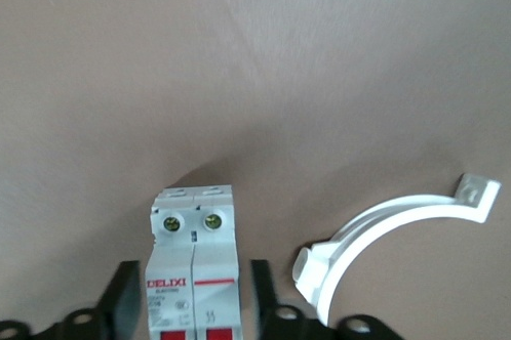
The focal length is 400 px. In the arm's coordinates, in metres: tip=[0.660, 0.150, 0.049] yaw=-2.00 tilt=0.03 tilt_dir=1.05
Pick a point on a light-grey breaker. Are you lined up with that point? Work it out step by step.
Light-grey breaker: pixel (194, 272)
Spot straight below the gripper: (193, 280)
Gap right in the image ≈ 0.001 m
Gap up in the image ≈ 0.009 m
Image right, in the arm's axes = (cos(yaw), sin(yaw)) = (cos(-2.00), sin(-2.00)) = (-0.416, -0.909)
Image up, in the arm's axes = (-sin(yaw), cos(yaw)) = (0.909, -0.416)
Move = gap right × image right + gap up × image up = 0.001 × (-0.416, -0.909) + 0.009 × (0.909, -0.416) = (0.008, -0.005) m
Goal = tip + move = (0.660, 0.150) + (0.008, -0.005) = (0.668, 0.145) m
Length of the move = √(0.008² + (-0.005)²) = 0.009 m
Lined up (within 0.02 m)? 0.009 < 0.02, so yes
